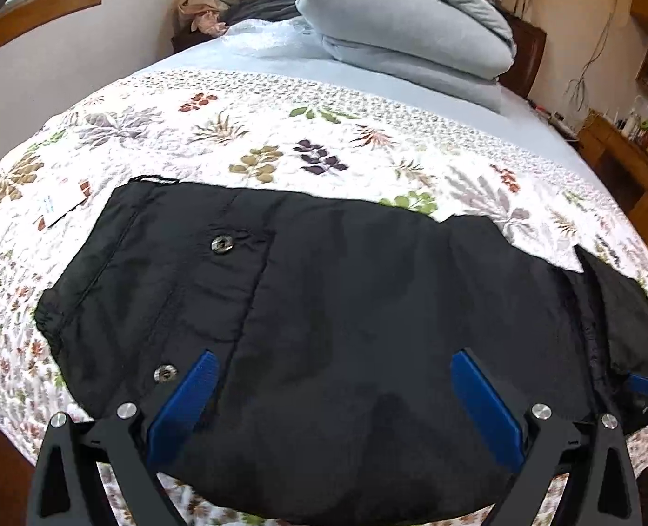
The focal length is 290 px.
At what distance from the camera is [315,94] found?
53.4cm

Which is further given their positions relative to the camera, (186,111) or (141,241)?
(186,111)

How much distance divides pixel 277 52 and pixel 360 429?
969 mm

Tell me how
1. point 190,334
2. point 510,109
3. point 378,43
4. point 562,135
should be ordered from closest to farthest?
point 190,334 → point 378,43 → point 510,109 → point 562,135

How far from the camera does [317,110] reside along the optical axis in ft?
1.548

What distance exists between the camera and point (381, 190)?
33.6 cm

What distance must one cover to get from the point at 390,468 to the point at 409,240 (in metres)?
0.153

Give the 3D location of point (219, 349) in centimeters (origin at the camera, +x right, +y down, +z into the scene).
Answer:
(-5.4, 4.4, 13.5)

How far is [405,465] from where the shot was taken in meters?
0.116

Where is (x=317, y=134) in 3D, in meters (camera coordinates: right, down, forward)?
(-0.011, -0.195, 0.404)

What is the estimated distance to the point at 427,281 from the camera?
7.33 inches

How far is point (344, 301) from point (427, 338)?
0.057 m

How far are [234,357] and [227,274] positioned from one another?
0.049m

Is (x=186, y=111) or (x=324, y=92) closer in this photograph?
(x=186, y=111)

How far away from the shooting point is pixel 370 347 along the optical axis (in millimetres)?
156

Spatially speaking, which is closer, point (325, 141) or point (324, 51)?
point (325, 141)

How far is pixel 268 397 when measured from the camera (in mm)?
130

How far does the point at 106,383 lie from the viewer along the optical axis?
0.100 metres

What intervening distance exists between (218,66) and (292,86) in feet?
0.868

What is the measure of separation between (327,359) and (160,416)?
0.100 metres

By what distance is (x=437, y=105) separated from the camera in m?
0.680

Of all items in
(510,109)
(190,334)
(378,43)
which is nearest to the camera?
(190,334)

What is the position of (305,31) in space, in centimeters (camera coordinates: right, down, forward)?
(-7.6, -83.4, 77.7)
